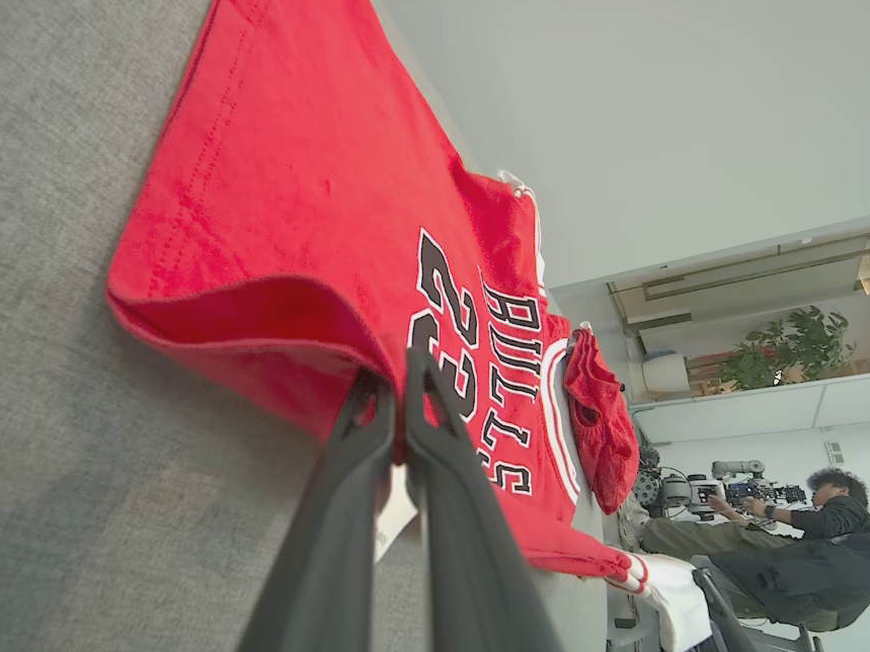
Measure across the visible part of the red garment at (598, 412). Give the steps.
Physical span ≈ 18.6 cm
Edges: (578, 331), (621, 502)
Span in the image = √((621 − 578)² + (502 − 331)²) = 176 px
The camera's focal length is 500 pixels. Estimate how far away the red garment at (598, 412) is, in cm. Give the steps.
Distance from the camera = focal length × physical span ÷ span in the image = 500 × 18.6 ÷ 176 = 52.8 cm
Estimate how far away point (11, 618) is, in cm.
10.8
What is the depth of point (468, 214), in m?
0.344
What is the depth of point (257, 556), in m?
0.161
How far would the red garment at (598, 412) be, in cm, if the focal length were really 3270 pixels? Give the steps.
Distance from the camera = focal length × physical span ÷ span in the image = 3270 × 18.6 ÷ 176 = 345.6 cm
